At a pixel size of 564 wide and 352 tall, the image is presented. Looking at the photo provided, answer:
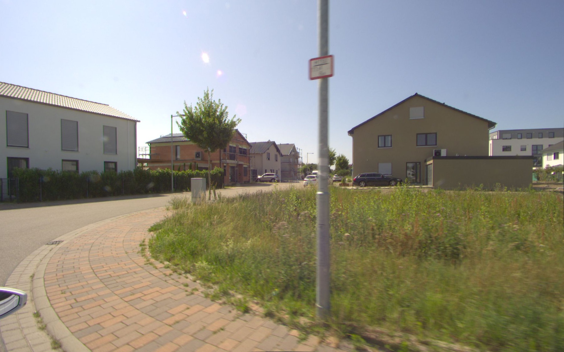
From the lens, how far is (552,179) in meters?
37.6

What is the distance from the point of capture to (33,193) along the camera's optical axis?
16.1 metres

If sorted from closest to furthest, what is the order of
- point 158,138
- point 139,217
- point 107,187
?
point 139,217 → point 107,187 → point 158,138

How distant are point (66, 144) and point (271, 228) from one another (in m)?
19.7

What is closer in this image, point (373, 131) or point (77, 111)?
point (77, 111)

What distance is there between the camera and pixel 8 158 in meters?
17.3

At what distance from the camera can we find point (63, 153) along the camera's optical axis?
19929mm

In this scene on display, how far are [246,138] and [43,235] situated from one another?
121 feet

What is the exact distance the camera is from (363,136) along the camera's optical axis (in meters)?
31.9

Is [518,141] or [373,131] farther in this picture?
[518,141]

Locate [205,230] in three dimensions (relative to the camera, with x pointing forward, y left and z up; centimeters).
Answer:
(612, 163, -100)

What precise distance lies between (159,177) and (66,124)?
715 centimetres

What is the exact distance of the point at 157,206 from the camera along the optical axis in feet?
50.1

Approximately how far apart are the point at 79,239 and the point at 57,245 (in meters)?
0.50

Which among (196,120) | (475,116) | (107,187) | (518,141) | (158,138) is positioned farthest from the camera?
(518,141)

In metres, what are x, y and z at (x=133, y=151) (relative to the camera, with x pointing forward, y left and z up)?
(24.57, 12.68, 2.44)

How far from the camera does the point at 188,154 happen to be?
132 feet

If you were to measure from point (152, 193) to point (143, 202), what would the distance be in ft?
21.1

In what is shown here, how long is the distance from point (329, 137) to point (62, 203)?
712 inches

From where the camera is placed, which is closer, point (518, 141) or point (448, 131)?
point (448, 131)

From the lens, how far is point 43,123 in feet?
62.0

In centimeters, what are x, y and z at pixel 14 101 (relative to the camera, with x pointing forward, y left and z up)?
(1759, 1632, 471)

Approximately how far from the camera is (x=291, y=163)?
67.5m
